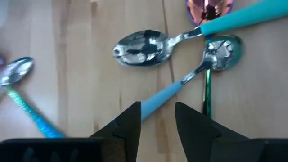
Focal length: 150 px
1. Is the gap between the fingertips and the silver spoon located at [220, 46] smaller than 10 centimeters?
Yes.
